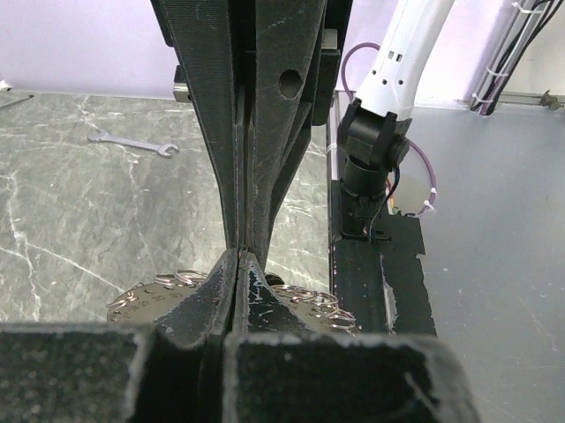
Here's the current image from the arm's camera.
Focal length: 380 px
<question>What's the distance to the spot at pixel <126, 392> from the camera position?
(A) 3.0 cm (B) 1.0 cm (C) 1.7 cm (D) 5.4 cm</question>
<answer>A</answer>
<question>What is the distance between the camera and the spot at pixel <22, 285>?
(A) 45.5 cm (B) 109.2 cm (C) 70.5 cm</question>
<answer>A</answer>
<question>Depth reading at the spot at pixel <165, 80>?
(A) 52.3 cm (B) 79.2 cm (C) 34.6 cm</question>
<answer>B</answer>
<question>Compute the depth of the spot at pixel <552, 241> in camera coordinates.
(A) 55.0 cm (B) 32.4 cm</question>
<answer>A</answer>
